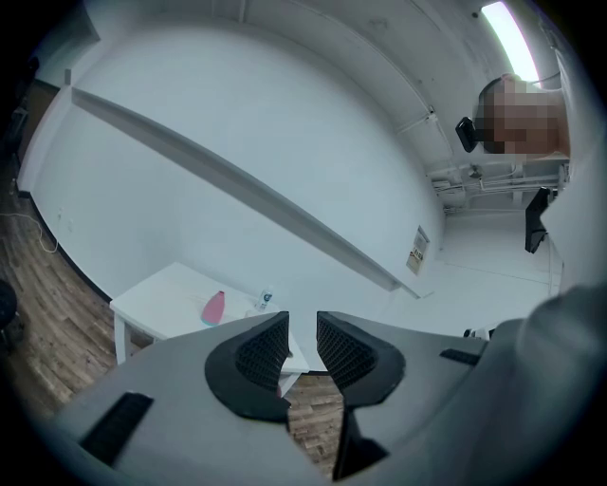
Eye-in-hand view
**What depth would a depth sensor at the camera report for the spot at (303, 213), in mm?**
1032 millimetres

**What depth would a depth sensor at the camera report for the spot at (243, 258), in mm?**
977 millimetres

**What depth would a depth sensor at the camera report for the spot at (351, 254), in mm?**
1323 millimetres

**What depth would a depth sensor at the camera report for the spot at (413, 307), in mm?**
1705 millimetres

